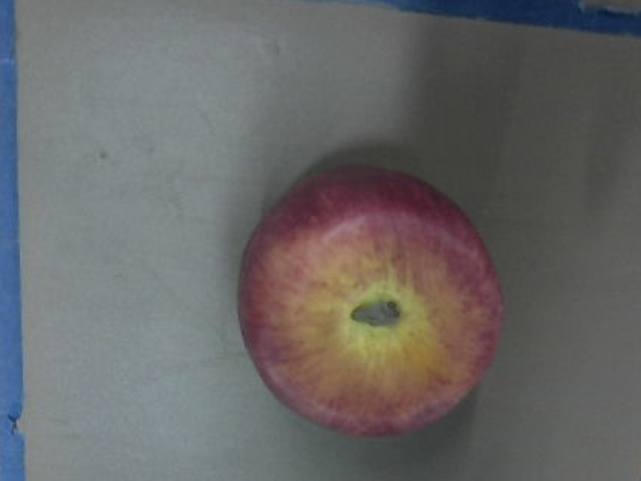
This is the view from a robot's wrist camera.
Point [205, 179] appears at a camera distance of 0.231 m.
A string stretched from point [265, 143] to point [363, 215] would measure 0.061 m.
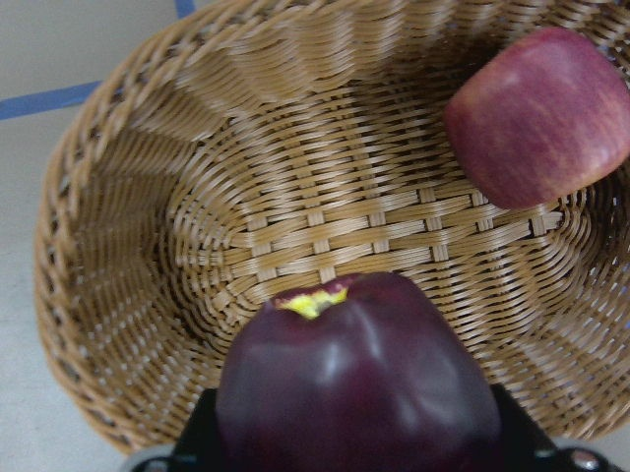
Point [151, 24] appears at a camera distance of 0.220 m.
A string stretched from point [404, 411] to point [503, 323] would measure 0.149 m.
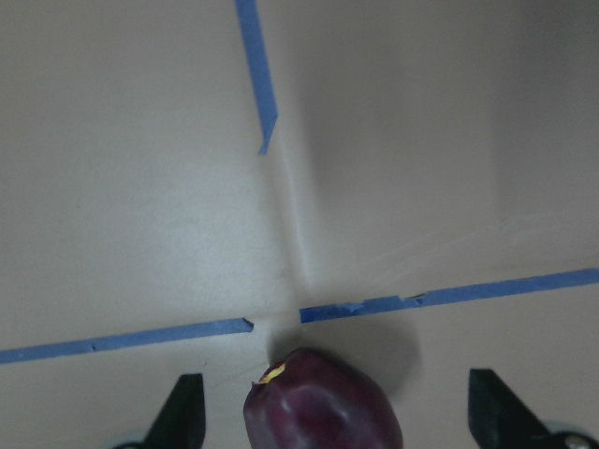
Point [549, 105] appears at a camera distance of 0.214 m.
A string stretched from point [200, 330] to point [486, 336] would measure 0.171 m.
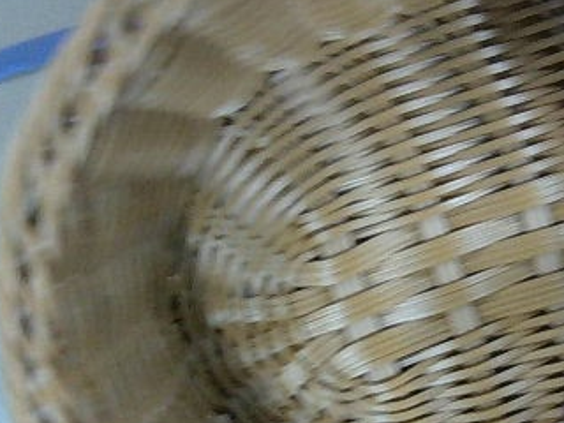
Point [346, 245] appears at a camera distance of 0.266 m.
A string stretched from point [281, 319] to point [453, 270] would measure 0.059 m.
